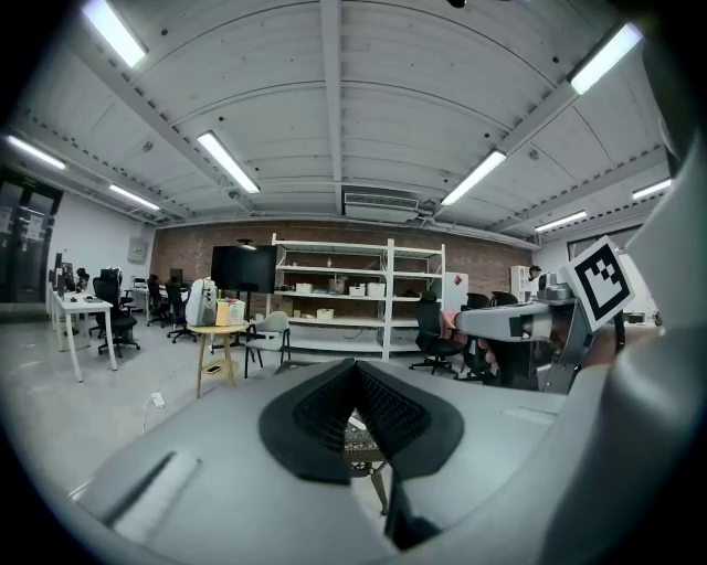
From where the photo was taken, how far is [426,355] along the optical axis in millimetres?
2697

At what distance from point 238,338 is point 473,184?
13.737 ft

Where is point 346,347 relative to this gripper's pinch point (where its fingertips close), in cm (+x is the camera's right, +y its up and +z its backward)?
(-10.9, -109.4, -257.5)

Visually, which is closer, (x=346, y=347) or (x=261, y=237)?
(x=346, y=347)

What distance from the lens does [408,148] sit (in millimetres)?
1744

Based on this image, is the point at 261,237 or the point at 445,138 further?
the point at 261,237

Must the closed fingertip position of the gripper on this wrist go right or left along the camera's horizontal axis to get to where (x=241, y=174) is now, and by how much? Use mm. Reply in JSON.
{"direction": "left", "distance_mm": 1447}

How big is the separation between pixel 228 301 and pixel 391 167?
9.024 ft

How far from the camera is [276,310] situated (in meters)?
2.682

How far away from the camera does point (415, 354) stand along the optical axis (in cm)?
276.1

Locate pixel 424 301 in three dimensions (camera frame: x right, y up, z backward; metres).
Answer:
(1.086, -0.345, -2.380)

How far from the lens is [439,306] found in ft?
8.180

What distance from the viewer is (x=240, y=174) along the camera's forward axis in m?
1.726

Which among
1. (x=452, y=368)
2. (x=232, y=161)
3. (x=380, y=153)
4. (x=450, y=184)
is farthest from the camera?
(x=450, y=184)

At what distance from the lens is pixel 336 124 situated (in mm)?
1299

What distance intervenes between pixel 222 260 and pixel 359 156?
2619 mm

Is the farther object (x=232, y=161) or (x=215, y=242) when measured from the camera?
(x=215, y=242)

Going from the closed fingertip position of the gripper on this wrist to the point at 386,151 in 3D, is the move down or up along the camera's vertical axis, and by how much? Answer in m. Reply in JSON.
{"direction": "up", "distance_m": 1.718}

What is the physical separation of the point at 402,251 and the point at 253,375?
2915 millimetres

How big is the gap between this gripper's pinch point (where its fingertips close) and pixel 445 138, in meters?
2.440

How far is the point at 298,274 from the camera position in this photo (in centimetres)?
326.4

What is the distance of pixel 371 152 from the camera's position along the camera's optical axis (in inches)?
74.61

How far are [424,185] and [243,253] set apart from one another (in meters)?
3.140

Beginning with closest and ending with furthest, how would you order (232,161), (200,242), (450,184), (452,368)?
(232,161), (452,368), (450,184), (200,242)

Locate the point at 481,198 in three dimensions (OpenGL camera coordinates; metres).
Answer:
(2.397, 1.510, -2.480)

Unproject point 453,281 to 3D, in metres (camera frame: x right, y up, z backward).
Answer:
(1.827, -0.055, -2.754)

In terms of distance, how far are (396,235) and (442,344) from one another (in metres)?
2.337
